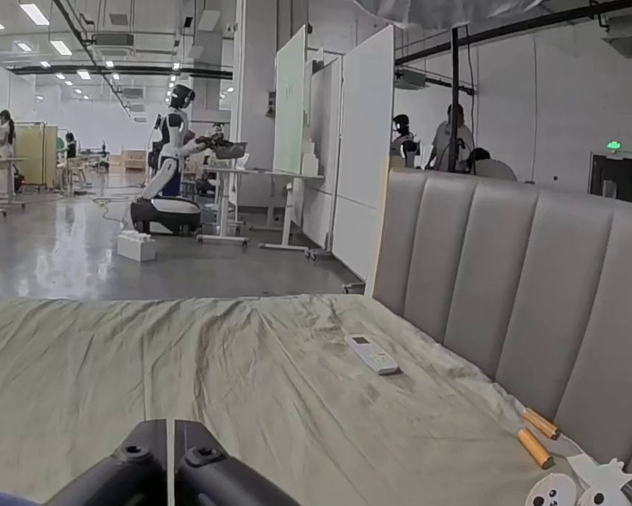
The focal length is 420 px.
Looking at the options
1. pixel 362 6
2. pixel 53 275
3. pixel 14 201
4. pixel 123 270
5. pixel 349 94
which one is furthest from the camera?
pixel 14 201

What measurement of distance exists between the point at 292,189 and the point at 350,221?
1118mm

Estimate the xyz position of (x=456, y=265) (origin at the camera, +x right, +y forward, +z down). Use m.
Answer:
(0.294, 0.854, 0.026)

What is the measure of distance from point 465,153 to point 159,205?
10.103ft

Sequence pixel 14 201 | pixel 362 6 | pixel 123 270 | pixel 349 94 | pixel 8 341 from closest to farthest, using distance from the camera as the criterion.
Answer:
1. pixel 8 341
2. pixel 362 6
3. pixel 123 270
4. pixel 349 94
5. pixel 14 201

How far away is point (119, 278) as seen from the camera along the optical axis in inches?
100.85

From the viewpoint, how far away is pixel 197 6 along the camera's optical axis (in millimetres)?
6394

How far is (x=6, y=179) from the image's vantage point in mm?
4836

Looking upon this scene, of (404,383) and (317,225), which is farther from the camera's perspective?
(317,225)

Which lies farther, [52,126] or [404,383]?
[52,126]

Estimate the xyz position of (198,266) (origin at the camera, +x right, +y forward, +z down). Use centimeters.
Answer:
(-89.0, 308.5, 10.5)

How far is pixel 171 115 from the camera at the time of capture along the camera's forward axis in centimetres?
383.8

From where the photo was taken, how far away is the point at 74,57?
20.021 ft

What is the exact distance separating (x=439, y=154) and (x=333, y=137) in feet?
4.64

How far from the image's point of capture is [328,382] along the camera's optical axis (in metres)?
0.68

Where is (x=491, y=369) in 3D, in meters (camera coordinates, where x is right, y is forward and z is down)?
(0.341, 0.743, 0.210)

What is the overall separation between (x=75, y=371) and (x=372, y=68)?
283.5cm

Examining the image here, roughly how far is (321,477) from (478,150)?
395.5cm

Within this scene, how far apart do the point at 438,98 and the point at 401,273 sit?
891.3cm

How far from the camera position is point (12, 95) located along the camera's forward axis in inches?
218.39

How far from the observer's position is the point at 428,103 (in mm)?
9020

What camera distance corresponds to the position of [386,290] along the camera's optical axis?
108.9 cm

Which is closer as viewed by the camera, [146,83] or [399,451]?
[399,451]
